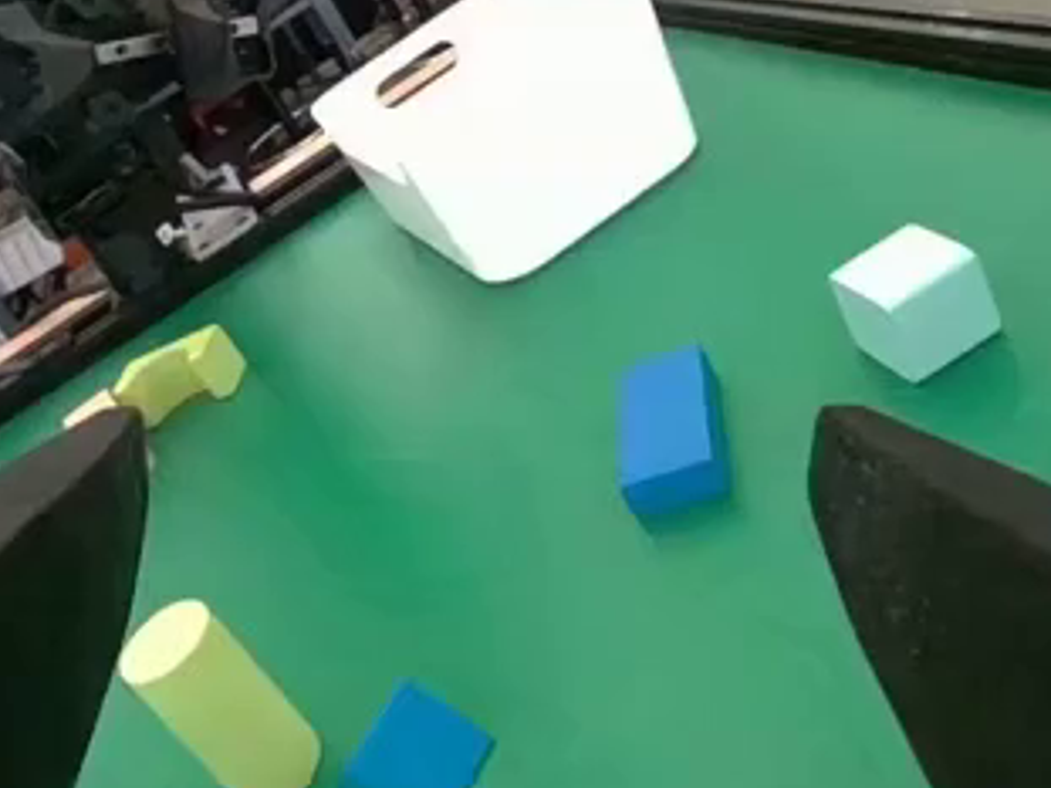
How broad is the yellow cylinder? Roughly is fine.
Roughly 3 cm.
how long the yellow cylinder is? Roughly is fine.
6 cm or so.
